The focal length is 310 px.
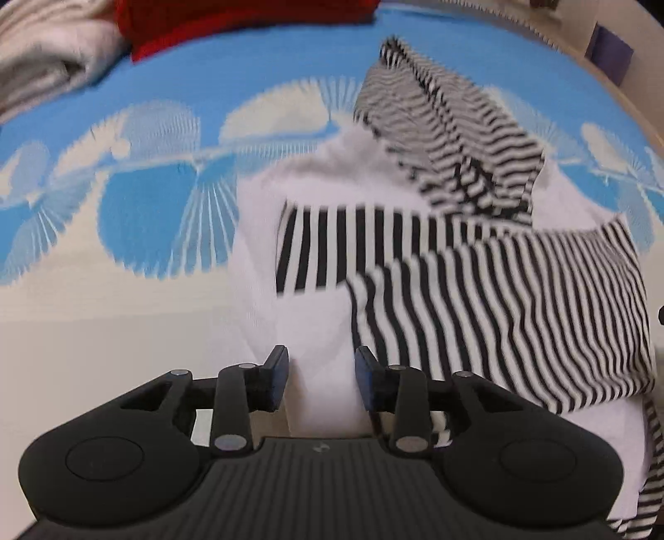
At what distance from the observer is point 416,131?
307mm

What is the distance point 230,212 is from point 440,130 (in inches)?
9.91

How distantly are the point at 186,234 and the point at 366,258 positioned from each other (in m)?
0.166

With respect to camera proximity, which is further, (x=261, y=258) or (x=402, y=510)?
(x=261, y=258)

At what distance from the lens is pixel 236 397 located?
0.264 ft

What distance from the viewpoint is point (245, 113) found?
0.348 meters

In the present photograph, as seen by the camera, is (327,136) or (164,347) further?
(327,136)

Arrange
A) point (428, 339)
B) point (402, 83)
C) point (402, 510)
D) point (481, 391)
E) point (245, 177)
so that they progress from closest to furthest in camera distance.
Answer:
point (402, 510) < point (481, 391) < point (428, 339) < point (245, 177) < point (402, 83)

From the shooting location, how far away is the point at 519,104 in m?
0.393

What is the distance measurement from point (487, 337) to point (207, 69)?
1.841 feet

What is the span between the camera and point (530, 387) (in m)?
0.195

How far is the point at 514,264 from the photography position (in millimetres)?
245

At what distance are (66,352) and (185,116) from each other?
0.329m

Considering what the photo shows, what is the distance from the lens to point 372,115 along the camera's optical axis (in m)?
0.295

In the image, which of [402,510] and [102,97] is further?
[102,97]

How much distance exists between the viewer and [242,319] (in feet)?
0.757

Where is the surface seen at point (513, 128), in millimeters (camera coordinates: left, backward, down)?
(-233, -298, -185)

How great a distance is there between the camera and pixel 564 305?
22.7 centimetres

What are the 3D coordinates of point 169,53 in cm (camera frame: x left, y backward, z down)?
(33.5, -46.5, -48.0)

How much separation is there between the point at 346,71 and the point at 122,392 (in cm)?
50.4

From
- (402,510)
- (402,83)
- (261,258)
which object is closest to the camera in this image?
(402,510)

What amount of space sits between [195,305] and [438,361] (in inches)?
7.62

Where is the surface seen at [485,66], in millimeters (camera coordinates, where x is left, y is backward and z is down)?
(-324, -452, -428)
